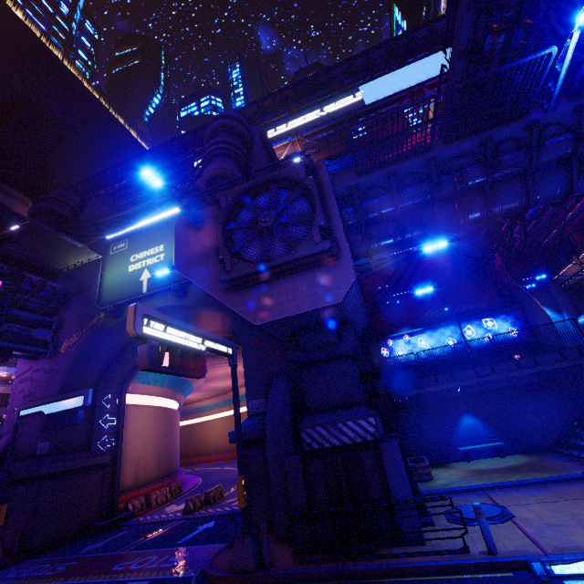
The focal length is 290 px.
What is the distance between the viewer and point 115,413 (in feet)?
73.0

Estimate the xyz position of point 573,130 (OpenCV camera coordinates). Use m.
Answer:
(10.04, -5.78, 10.41)

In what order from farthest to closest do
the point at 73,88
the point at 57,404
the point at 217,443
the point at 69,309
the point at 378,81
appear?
1. the point at 73,88
2. the point at 217,443
3. the point at 378,81
4. the point at 69,309
5. the point at 57,404

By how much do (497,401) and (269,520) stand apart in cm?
1548

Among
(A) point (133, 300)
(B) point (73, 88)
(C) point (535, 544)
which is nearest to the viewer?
(C) point (535, 544)

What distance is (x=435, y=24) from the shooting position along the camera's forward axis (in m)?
36.9

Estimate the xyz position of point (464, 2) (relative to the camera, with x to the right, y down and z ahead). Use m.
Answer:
(7.29, -12.22, 12.31)

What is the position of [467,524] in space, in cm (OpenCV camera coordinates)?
(557, 737, 927)

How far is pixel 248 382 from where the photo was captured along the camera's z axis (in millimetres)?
15078

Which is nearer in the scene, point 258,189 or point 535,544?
point 535,544

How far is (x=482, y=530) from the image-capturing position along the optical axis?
7594mm

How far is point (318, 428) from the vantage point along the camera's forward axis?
11.1 metres

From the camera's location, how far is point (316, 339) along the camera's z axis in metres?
12.1

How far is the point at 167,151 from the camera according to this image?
152 ft

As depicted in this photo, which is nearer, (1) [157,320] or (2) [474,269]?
(1) [157,320]

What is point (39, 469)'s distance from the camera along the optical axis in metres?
16.4

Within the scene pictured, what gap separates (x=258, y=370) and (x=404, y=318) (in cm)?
1892

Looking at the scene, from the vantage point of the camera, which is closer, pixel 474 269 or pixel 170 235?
pixel 170 235

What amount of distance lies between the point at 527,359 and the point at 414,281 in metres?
12.6

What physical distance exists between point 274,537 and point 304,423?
4.43 metres

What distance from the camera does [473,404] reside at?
61.7 ft

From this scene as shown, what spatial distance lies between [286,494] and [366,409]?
4489 millimetres

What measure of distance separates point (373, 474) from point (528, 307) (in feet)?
78.1
